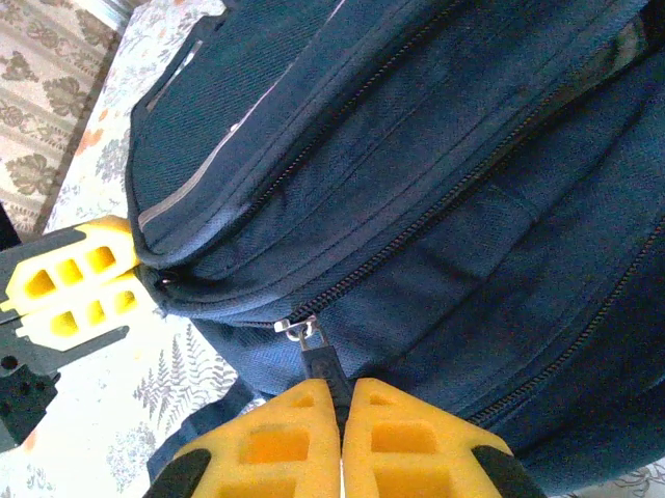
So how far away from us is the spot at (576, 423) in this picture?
It's roughly 15.6 centimeters from the lens.

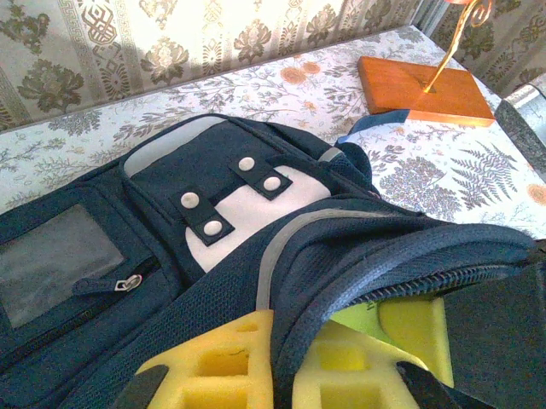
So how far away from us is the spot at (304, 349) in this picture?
It's roughly 6.3 centimeters from the lens.

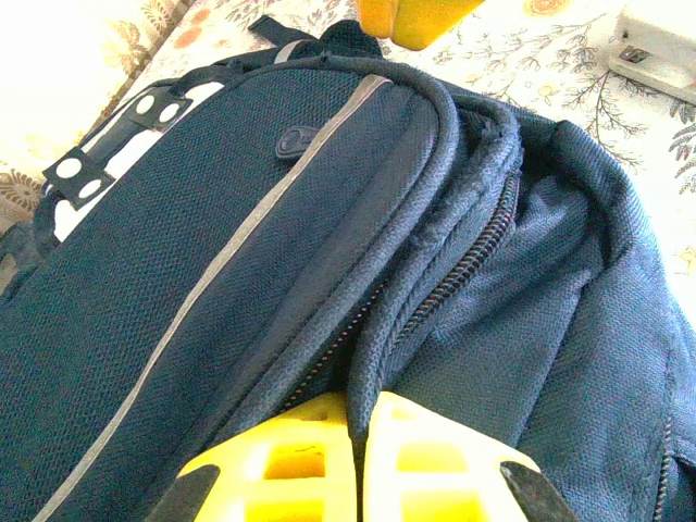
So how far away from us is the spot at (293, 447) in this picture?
It's roughly 7.2 centimeters from the lens.

